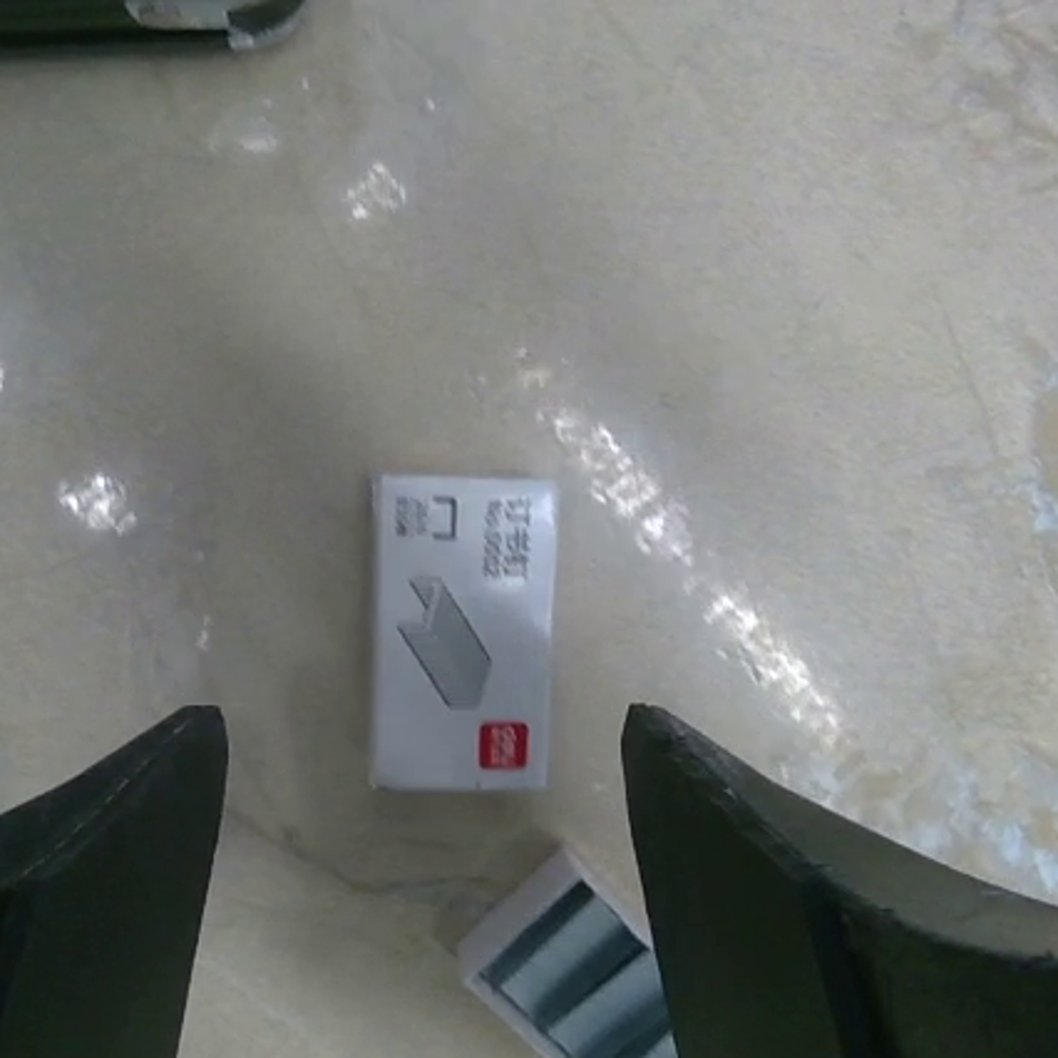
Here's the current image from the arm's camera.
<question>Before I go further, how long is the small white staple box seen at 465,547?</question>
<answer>approximately 5.3 cm</answer>
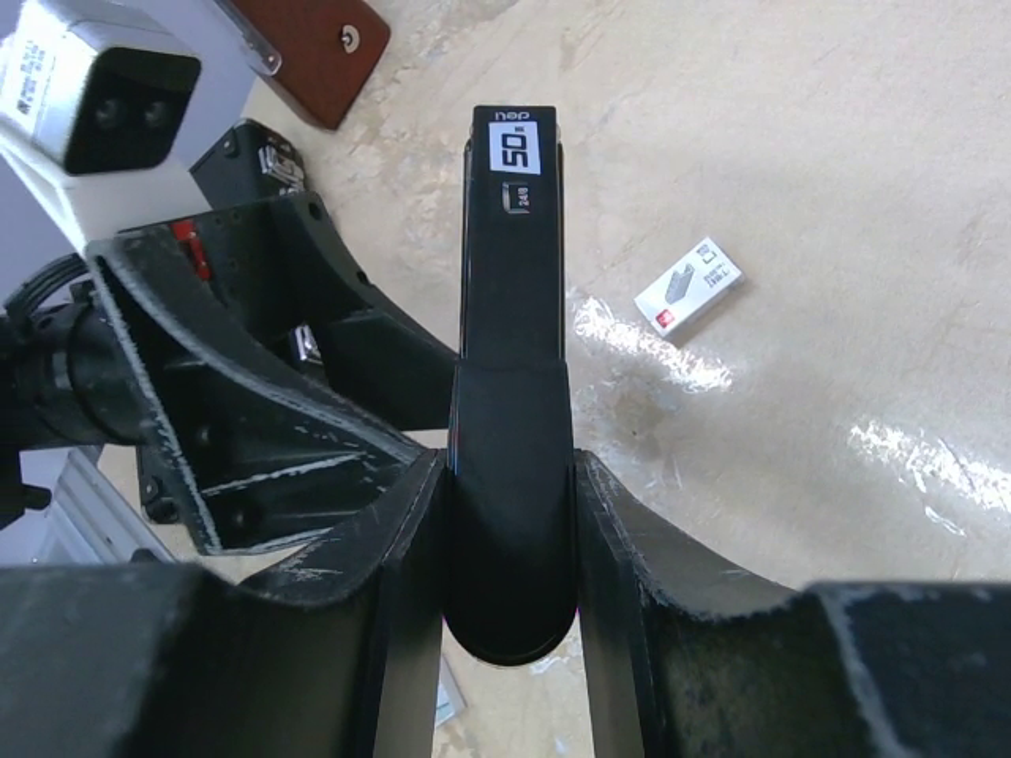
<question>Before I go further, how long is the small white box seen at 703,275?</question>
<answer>approximately 5.3 cm</answer>
